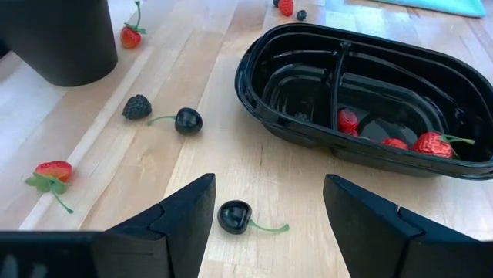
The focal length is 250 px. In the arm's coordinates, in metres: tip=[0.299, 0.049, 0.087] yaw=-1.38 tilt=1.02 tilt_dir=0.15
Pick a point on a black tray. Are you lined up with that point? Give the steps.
Black tray: pixel (254, 66)
Going straight down, the gripper lands at: (254, 247)
Offset right in the image: about -0.002 m
Offset up in the image: about 0.154 m
Image right, in the arm's axes = (cos(yaw), sin(yaw)) = (cos(-1.38), sin(-1.38)) = (0.190, -0.982)
Image up, in the arm's axes = (-sin(yaw), cos(yaw)) = (0.982, 0.190)
Move = offset right * image right + offset up * image up = -0.002 * (0.190, -0.982) + 0.154 * (0.982, 0.190) = (0.151, 0.031) m
Target = tip + move = (0.299, 0.049) + (0.151, 0.031) = (0.450, 0.080) m
Distance to move = sqrt(0.151^2 + 0.031^2) = 0.154 m
Lined up (within 0.02 m)? 0.154 >= 0.02, so no
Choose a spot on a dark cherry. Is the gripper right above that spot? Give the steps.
Dark cherry: pixel (233, 218)
Going straight down, the gripper lands at: (254, 247)
Offset right in the image: about -0.017 m
Offset up in the image: about 0.014 m
Image right, in the arm's axes = (cos(yaw), sin(yaw)) = (cos(-1.38), sin(-1.38)) = (0.190, -0.982)
Image up, in the arm's axes = (-sin(yaw), cos(yaw)) = (0.982, 0.190)
Move = offset right * image right + offset up * image up = -0.017 * (0.190, -0.982) + 0.014 * (0.982, 0.190) = (0.011, 0.019) m
Target = tip + move = (0.299, 0.049) + (0.011, 0.019) = (0.310, 0.068) m
Distance to move = sqrt(0.011^2 + 0.019^2) = 0.022 m
Lined up (within 0.02 m)? 0.022 >= 0.02, so no
